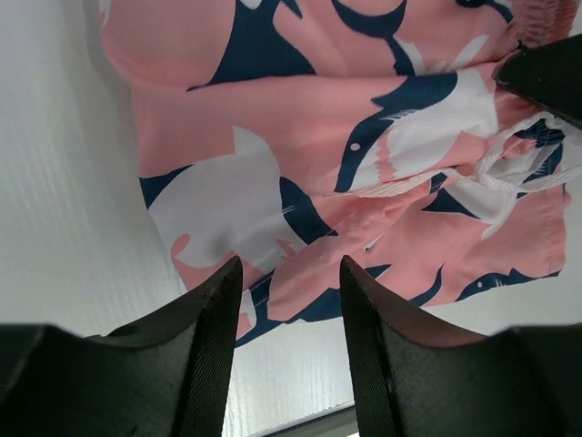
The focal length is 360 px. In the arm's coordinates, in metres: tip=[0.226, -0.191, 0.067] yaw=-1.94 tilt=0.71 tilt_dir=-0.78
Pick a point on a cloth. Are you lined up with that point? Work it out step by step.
Cloth: pixel (279, 108)
Spot straight below the gripper: (268, 239)
Error right in the picture ≈ 0.004 m
Error up in the picture ≈ 0.061 m
Picture right, in the arm's axes = (cos(yaw), sin(yaw)) = (cos(-1.94), sin(-1.94)) = (-0.361, -0.933)
Picture up, in the arm's axes = (-sin(yaw), cos(yaw)) = (0.933, -0.361)
Move = error right × picture right + error up × picture up = 0.004 × (-0.361, -0.933) + 0.061 × (0.933, -0.361) = (0.055, -0.026) m
Target = tip + move = (0.226, -0.191) + (0.055, -0.026) = (0.281, -0.217) m
Length of the move = √(0.055² + (-0.026)²) = 0.061 m
Lined up (within 0.02 m)? 0.061 ≥ 0.02, so no
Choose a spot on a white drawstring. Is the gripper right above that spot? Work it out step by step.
White drawstring: pixel (486, 175)
Spot straight below the gripper: (268, 239)
Error right in the picture ≈ 0.119 m
Error up in the picture ≈ 0.027 m
Picture right, in the arm's axes = (cos(yaw), sin(yaw)) = (cos(-1.94), sin(-1.94)) = (-0.361, -0.933)
Picture up, in the arm's axes = (-sin(yaw), cos(yaw)) = (0.933, -0.361)
Move = error right × picture right + error up × picture up = 0.119 × (-0.361, -0.933) + 0.027 × (0.933, -0.361) = (-0.018, -0.121) m
Target = tip + move = (0.226, -0.191) + (-0.018, -0.121) = (0.208, -0.312) m
Length of the move = √((-0.018)² + (-0.121)²) = 0.122 m
Lined up (within 0.02 m)? 0.122 ≥ 0.02, so no
